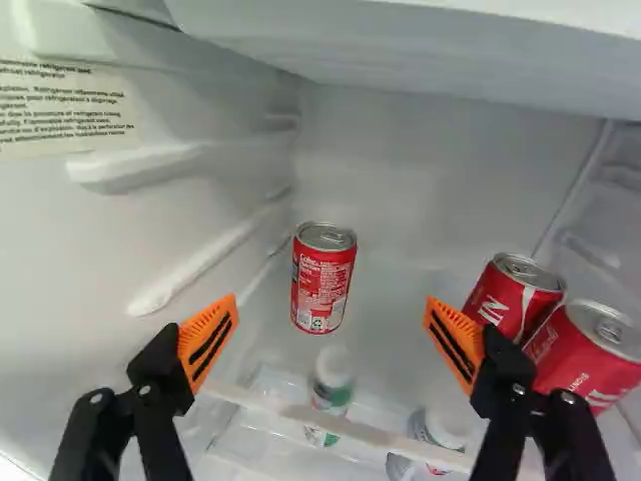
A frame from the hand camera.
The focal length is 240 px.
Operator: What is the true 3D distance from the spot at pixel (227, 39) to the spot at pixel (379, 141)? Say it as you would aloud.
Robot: ten inches
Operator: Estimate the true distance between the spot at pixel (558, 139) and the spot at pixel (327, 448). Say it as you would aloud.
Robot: nineteen inches
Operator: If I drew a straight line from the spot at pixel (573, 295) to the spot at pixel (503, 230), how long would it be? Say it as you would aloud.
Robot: four inches
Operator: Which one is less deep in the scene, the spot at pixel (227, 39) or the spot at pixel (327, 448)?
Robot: the spot at pixel (227, 39)
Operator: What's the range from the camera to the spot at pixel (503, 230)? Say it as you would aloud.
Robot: thirteen inches
